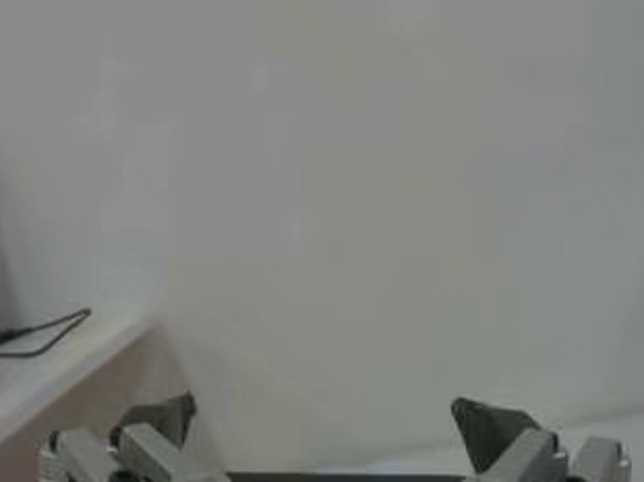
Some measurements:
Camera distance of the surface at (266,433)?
approximately 74.2 cm
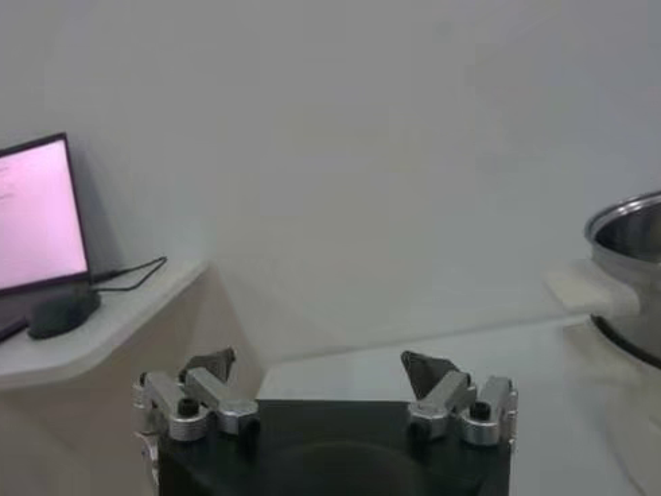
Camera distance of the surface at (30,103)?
approximately 69.9 cm
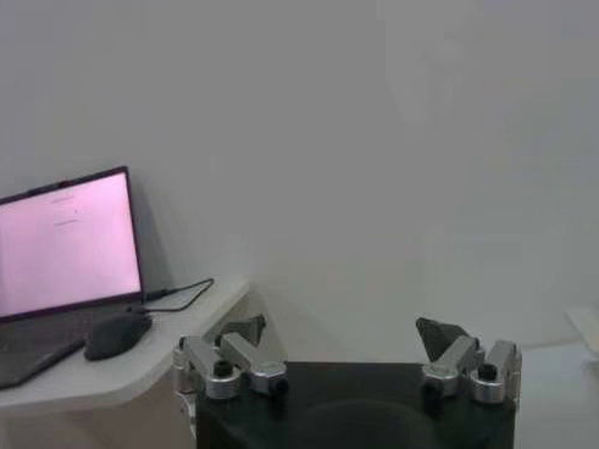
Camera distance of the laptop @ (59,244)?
approximately 77.9 cm
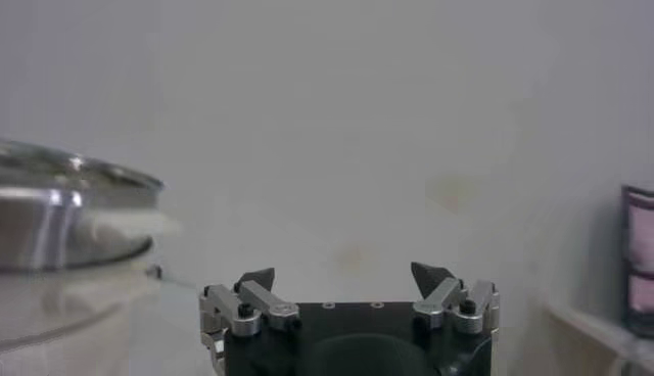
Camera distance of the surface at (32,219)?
approximately 24.5 cm
